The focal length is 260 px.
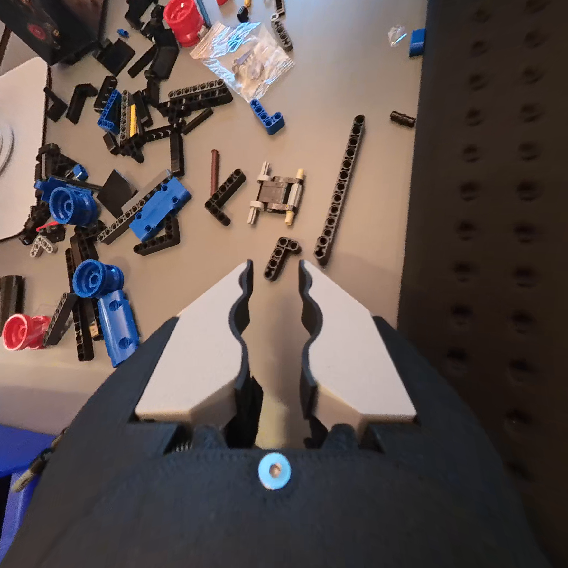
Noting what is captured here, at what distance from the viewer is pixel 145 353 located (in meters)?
0.077

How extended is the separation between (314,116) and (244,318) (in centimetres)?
16.8

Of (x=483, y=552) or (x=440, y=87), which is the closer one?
(x=483, y=552)

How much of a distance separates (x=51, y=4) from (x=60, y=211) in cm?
19.8

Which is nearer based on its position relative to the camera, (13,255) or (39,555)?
(39,555)

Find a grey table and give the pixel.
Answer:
(329, 82)

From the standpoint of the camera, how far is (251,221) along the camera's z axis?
0.186 metres

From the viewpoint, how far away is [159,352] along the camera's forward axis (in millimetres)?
78

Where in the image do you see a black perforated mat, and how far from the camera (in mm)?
[503, 216], 132 mm

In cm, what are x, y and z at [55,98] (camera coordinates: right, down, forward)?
(-24.3, -19.5, 27.3)

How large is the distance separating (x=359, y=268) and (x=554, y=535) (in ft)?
0.458

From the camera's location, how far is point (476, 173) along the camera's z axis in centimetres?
14.0

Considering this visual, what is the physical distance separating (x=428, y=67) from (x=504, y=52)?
0.120 feet

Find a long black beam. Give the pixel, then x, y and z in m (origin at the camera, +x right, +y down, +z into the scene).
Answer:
[339, 190], at (0.037, -0.062, 0.176)

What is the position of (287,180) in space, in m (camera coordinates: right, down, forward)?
(0.002, -0.072, 0.183)

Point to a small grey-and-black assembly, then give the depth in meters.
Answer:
(277, 194), 0.183 meters

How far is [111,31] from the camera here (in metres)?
0.281

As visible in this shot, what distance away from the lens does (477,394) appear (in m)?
0.121

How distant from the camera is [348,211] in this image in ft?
0.571

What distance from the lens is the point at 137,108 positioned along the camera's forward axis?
238 millimetres

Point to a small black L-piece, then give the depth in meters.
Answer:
(281, 257), 0.173 meters

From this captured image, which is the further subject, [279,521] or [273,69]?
[273,69]
